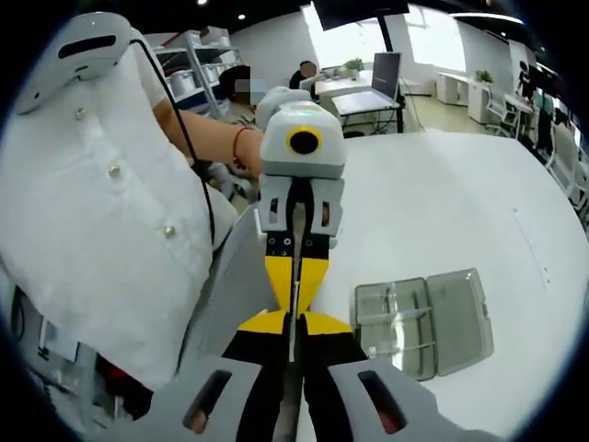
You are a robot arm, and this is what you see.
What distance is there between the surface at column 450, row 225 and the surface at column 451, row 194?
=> 11.3 cm
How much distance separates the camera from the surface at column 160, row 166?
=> 17.6 cm
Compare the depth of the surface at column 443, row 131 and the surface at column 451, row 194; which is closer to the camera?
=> the surface at column 451, row 194
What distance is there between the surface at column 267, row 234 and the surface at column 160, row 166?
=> 15.0 cm
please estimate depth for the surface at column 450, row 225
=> 33.3 cm
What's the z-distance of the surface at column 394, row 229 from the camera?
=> 37.8 cm
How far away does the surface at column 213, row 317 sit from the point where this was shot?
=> 22.8 cm
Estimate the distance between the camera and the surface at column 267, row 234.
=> 16.2 cm
